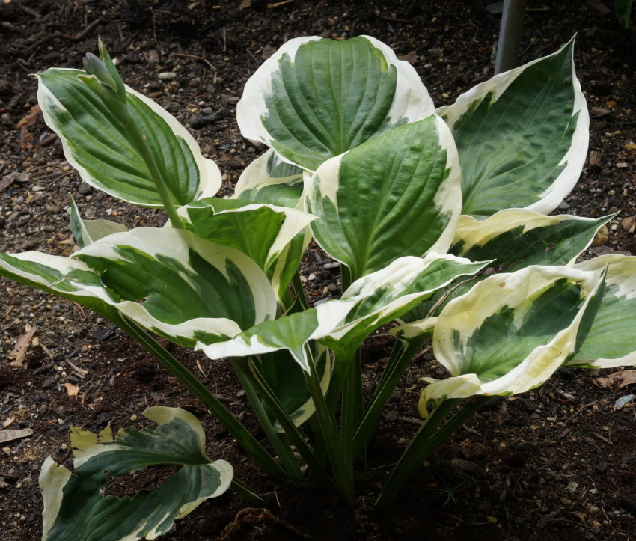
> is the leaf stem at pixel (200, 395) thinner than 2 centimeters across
Yes.
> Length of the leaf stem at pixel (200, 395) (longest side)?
Best guess, 17.0 centimeters.
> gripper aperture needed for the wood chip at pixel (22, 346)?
Just about 1.2 centimeters.
